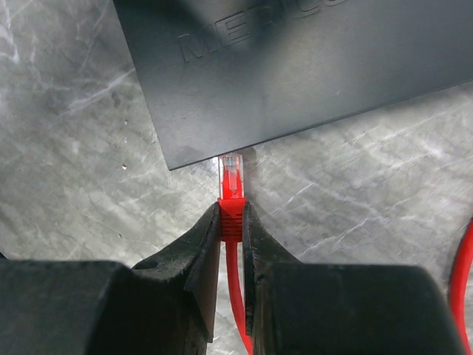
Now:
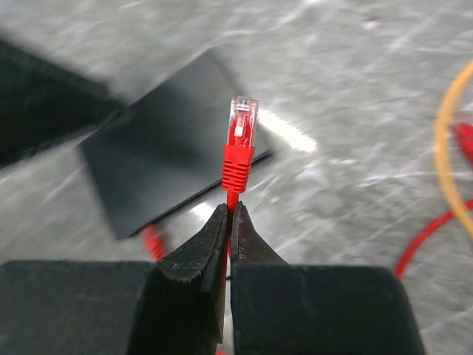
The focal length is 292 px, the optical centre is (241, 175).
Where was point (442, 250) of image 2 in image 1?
out of view
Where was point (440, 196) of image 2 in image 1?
out of view
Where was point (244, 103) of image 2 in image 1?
moved
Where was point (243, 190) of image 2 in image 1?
moved
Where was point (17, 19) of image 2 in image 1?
out of view
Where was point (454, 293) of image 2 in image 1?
out of view
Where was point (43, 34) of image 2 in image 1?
out of view
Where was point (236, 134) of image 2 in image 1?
moved
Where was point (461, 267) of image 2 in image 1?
out of view
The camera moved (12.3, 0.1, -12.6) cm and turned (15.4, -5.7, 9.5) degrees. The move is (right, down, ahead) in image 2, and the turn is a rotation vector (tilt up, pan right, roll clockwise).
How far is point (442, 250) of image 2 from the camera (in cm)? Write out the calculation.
Same point in image 1: out of view, so can't triangulate
Depth by eye ~ 20.6 cm
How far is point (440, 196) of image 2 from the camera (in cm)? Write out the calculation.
Same point in image 1: out of view, so can't triangulate
Depth by eye ~ 20.8 cm
